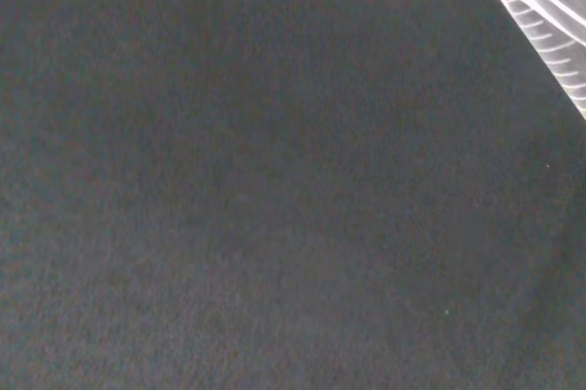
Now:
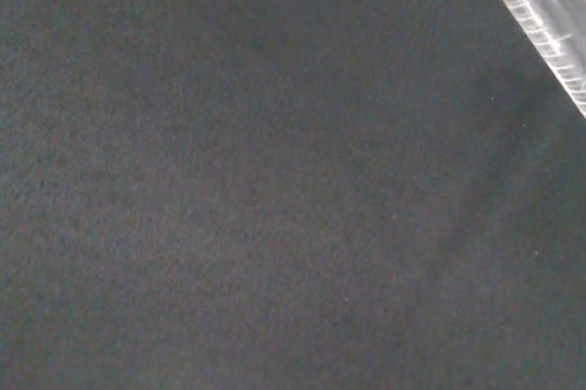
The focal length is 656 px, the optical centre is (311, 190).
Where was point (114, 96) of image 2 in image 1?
[128, 191]
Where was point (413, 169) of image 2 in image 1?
[462, 254]
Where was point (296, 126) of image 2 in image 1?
[322, 211]
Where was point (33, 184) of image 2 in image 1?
[45, 291]
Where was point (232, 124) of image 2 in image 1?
[251, 213]
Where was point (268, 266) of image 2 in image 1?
[301, 378]
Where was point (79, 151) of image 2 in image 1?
[91, 252]
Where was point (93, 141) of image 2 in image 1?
[106, 241]
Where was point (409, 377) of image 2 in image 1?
out of view
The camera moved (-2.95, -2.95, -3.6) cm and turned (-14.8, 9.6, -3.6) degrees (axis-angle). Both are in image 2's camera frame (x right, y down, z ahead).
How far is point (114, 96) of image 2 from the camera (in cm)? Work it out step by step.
Same point in image 1: (128, 191)
Lens distortion: small
With the camera's turn undone = (128, 191) rotated by (14.8, -9.6, 3.6) degrees = (-2, -5)
Parallax in x = -2 - 114 = -116 px
Pixels from centre = -2 - 311 = -313 px
Depth = (focal length · move right - pixels from centre · move ahead) / parallax = (656 · (-2.95) - (-313) · (-3.6)) / (-116) = (-1935.2 - 1126.8) / (-116) = -3062 / (-116) = 26.4 cm
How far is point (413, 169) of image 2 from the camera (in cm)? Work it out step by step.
Same point in image 1: (462, 254)
Lens distortion: small
With the camera's turn undone = (462, 254) rotated by (14.8, -9.6, 3.6) degrees = (351, 89)
Parallax in y = 89 - 169 = -80 px
Pixels from centre = 89 - 190 = -101 px
Depth = (focal length · move down - pixels from centre · move ahead) / parallax = (656 · (-2.95) - (-101) · (-3.6)) / (-80) = (-1935.2 - 363.6) / (-80) = -2298.8 / (-80) = 28.7 cm
